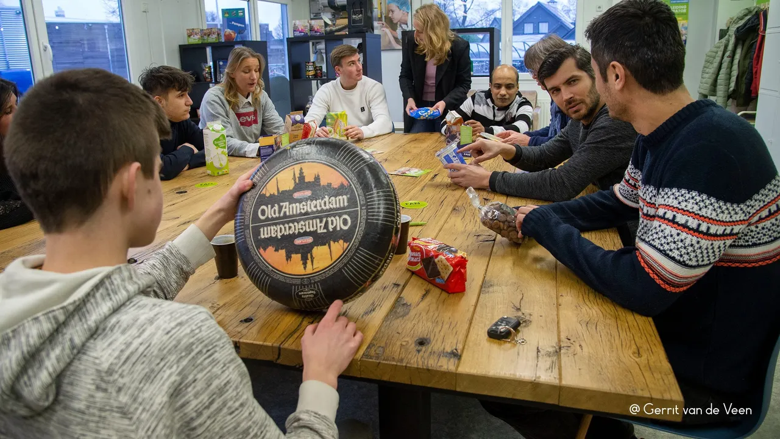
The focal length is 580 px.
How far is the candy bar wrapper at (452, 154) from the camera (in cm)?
242.2
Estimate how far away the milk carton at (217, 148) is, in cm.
281.6
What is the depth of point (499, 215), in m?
1.679
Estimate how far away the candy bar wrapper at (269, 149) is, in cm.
300.0
